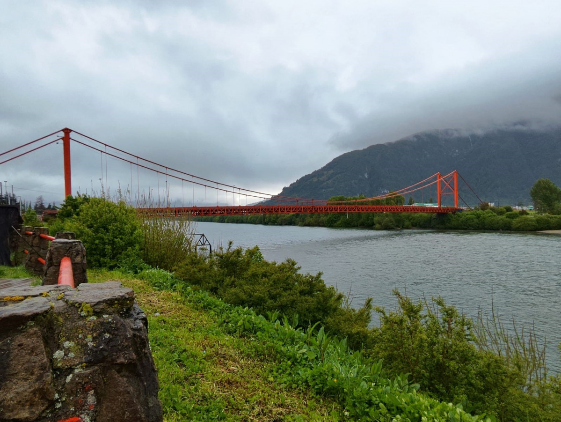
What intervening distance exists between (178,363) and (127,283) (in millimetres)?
2975

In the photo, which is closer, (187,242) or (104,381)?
(104,381)

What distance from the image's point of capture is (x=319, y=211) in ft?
119

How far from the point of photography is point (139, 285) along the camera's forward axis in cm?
542

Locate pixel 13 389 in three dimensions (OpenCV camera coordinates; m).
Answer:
(-0.76, 0.51, 0.96)

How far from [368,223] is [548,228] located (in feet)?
80.9

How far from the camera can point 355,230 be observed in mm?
53938

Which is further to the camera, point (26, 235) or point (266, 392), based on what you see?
point (26, 235)

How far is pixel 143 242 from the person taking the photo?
8000 millimetres

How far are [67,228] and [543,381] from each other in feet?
30.9

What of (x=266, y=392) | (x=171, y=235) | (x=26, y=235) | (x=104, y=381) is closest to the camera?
(x=104, y=381)

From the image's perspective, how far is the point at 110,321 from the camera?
114 centimetres

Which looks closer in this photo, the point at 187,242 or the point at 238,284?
the point at 238,284

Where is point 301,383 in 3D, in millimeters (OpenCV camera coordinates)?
(179, 1496, 2902)

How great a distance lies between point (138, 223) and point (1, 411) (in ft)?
24.8

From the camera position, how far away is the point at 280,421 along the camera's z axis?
241cm

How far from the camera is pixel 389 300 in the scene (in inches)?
408

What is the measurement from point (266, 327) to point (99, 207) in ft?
18.0

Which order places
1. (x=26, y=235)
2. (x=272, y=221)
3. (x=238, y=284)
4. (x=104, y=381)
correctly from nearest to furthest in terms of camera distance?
(x=104, y=381) → (x=238, y=284) → (x=26, y=235) → (x=272, y=221)

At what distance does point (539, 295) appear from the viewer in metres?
11.7

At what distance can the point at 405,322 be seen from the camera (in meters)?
4.12

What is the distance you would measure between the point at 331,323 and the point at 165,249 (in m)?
4.83

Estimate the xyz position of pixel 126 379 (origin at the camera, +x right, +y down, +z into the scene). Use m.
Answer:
(-0.52, 0.57, 1.13)
